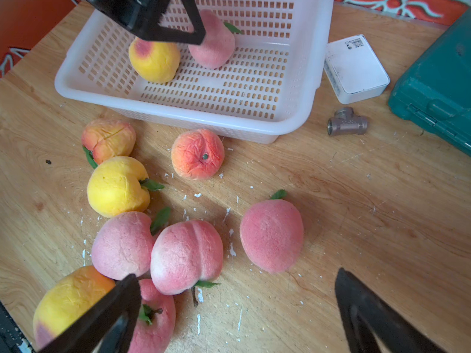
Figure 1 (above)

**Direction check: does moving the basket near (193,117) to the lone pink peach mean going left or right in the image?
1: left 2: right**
2

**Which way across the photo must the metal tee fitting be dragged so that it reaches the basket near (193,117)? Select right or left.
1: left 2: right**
1

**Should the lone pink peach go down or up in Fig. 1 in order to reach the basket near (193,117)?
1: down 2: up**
2

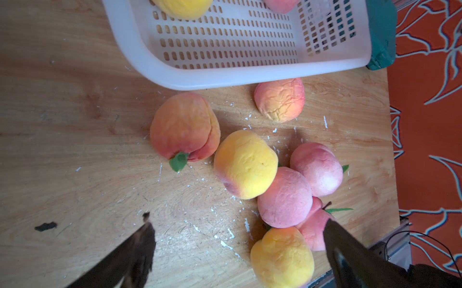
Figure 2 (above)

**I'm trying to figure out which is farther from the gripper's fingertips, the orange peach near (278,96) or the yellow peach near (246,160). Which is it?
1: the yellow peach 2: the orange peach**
2

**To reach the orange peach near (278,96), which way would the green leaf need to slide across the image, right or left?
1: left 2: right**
2

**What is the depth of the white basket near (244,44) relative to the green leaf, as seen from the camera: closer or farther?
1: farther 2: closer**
1

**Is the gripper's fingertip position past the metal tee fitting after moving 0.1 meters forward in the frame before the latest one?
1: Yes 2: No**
2

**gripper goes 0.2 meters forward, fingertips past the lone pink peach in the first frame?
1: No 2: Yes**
2

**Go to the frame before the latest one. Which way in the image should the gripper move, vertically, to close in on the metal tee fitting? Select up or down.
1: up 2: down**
1

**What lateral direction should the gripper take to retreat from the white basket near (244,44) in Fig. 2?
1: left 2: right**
1

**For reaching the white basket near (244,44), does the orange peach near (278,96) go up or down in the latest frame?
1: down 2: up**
2

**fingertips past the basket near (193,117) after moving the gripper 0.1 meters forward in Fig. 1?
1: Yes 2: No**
2

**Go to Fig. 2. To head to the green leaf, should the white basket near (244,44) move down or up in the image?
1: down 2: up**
1

